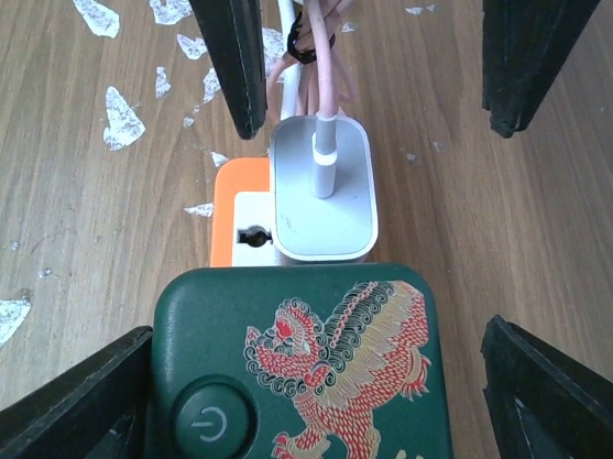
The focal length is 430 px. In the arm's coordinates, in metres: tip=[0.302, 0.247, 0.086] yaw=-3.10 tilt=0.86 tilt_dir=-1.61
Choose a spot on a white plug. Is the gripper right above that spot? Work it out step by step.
White plug: pixel (323, 189)
Where the gripper would land: (326, 350)
Offset right in the picture ≈ 0.000 m
Offset up in the picture ≈ 0.038 m
Picture right, in the arm's axes = (cos(yaw), sin(yaw)) = (cos(-3.10), sin(-3.10)) = (-0.999, -0.042)
Picture up, in the arm's axes = (-sin(yaw), cos(yaw)) = (0.042, -0.999)
Move = offset right × picture right + offset up × picture up = 0.000 × (-0.999, -0.042) + 0.038 × (0.042, -0.999) = (0.002, -0.038) m
New position = tip + move = (0.302, 0.247) + (0.002, -0.038) = (0.304, 0.209) m
Distance to move = √(0.002² + (-0.038)²) = 0.038 m
Lined up (within 0.02 m)? 0.038 ≥ 0.02, so no
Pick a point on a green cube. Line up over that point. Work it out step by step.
Green cube: pixel (302, 367)
Where the gripper would land: (326, 350)
Offset right in the picture ≈ -0.006 m
Offset up in the picture ≈ -0.004 m
Picture right, in the arm's axes = (cos(yaw), sin(yaw)) = (cos(-3.10), sin(-3.10)) = (-0.999, -0.042)
Picture up, in the arm's axes = (-sin(yaw), cos(yaw)) = (0.042, -0.999)
Move = offset right × picture right + offset up × picture up = -0.006 × (-0.999, -0.042) + (-0.004) × (0.042, -0.999) = (0.006, 0.004) m
New position = tip + move = (0.302, 0.247) + (0.006, 0.004) = (0.308, 0.251) m
Distance to move = √(0.006² + 0.004²) = 0.007 m
Lined up before moving (within 0.02 m)? 0.007 < 0.02, so yes
